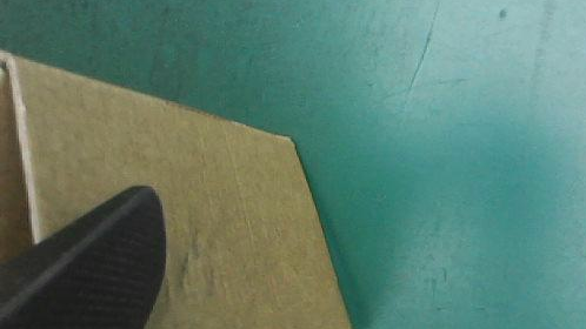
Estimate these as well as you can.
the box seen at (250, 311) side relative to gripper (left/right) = left
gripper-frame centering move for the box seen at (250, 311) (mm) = 40 left; 59 down
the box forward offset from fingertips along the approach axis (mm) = 41
